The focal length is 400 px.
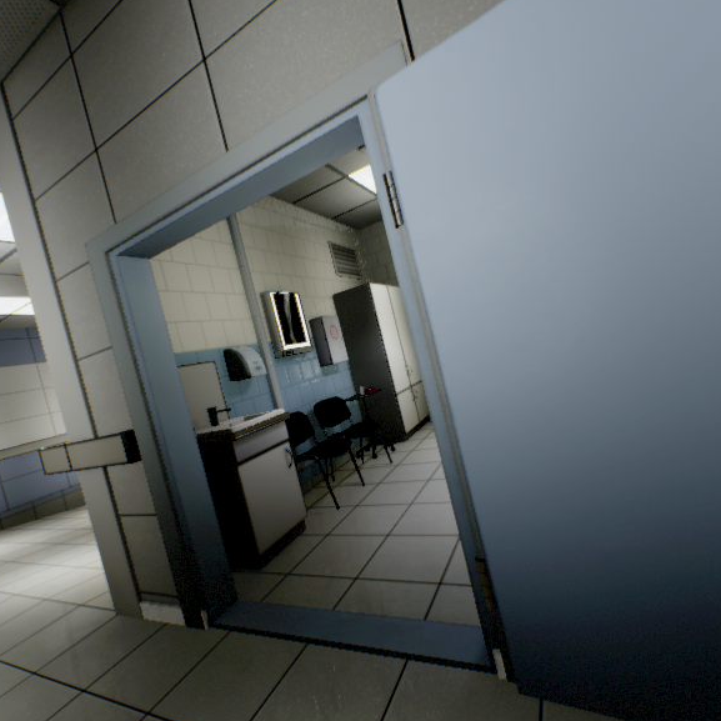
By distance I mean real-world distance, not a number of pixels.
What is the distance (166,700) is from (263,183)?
2270 millimetres

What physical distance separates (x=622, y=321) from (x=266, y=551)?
257 cm

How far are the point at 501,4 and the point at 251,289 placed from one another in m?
3.21

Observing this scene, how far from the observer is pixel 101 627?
2346mm

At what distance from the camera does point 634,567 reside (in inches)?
43.4

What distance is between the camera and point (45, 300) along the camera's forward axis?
2.38 meters

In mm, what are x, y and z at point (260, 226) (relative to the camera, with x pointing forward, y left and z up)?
(4380, 1103, 1458)

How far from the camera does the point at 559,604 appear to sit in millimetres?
1214

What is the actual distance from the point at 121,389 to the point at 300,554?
1.60 metres

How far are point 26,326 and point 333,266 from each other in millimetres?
6223

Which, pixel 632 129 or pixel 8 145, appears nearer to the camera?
pixel 632 129

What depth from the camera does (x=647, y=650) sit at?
111cm

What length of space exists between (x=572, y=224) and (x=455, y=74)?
21.4 inches

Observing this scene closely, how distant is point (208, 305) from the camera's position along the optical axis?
3.46 m

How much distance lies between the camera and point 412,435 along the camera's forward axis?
217 inches

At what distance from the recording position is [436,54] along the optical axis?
3.89 feet

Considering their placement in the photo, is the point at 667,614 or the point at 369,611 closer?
the point at 667,614

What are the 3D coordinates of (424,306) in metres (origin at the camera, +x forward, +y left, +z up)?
(1.37, -0.21, 0.18)

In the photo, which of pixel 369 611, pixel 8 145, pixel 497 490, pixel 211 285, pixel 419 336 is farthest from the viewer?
pixel 211 285

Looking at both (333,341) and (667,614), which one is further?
(333,341)

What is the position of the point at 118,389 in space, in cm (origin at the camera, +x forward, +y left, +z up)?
(221, 138, -16)

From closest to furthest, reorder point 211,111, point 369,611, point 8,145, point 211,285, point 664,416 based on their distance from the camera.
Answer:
point 664,416
point 211,111
point 369,611
point 8,145
point 211,285

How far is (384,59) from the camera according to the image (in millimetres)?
1343
